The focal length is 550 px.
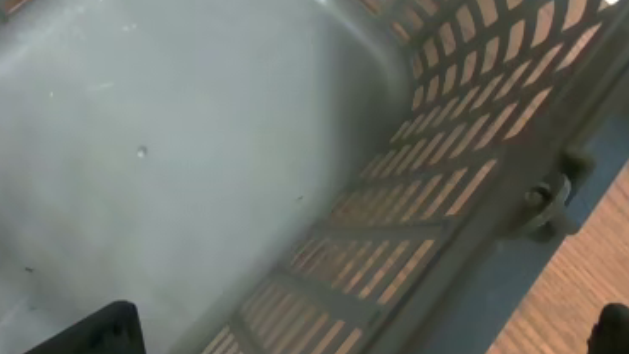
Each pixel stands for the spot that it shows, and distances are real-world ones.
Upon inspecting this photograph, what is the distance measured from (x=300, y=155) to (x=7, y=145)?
181 mm

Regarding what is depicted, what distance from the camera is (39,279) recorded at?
0.34 meters

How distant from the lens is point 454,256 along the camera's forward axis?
13.6cm

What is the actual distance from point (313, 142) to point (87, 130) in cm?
14.7

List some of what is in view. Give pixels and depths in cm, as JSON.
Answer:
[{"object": "grey basket", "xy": [208, 121], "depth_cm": 38.1}]

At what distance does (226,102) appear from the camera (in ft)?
1.26

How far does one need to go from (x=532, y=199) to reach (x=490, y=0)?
21.2cm

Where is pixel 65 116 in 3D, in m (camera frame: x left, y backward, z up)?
(0.157, -0.362, 0.039)

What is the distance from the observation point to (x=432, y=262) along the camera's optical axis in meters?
0.14

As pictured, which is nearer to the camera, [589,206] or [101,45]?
[589,206]

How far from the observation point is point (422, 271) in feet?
0.46

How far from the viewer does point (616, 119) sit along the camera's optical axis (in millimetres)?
136

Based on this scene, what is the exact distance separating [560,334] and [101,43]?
400mm

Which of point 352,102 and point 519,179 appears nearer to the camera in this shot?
point 519,179

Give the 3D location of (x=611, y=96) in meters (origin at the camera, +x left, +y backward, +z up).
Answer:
(-0.079, -0.140, 0.021)

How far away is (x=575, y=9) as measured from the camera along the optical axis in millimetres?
243

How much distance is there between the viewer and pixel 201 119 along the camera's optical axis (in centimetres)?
38.0

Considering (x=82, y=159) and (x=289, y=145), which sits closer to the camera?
(x=82, y=159)
